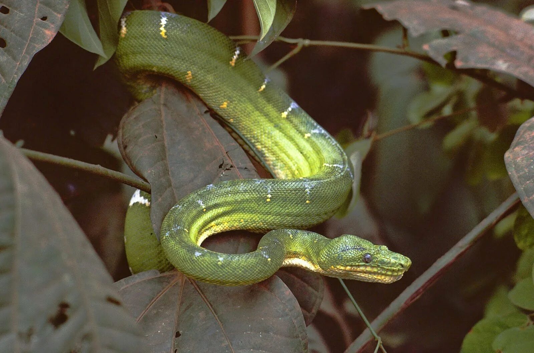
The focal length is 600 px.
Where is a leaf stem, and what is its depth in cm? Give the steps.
Pixel: (87, 168)
Edge pixels: (20, 149), (149, 186)
Apparent size = √((149 - 20)² + (186 - 149)²) = 134 px
Real size ≈ 6.7 cm
Depth = focal length · real size / apparent size = 600 · 6.7 / 134 = 30.0 cm
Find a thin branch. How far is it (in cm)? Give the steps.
Pixel: (438, 118)
Edge pixels: (373, 138), (512, 97)
Apparent size = √((512 - 373)² + (138 - 97)²) = 145 px
Real size ≈ 11.8 cm
Depth = focal length · real size / apparent size = 600 · 11.8 / 145 = 48.8 cm
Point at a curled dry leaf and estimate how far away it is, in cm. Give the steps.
Pixel: (195, 164)
Edge pixels: (140, 105), (315, 312)
Apparent size = √((315 - 140)² + (312 - 105)²) = 271 px
Real size ≈ 16.2 cm
Depth = focal length · real size / apparent size = 600 · 16.2 / 271 = 35.9 cm
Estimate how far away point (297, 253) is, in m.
0.360
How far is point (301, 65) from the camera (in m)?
0.633
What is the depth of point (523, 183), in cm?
32.1
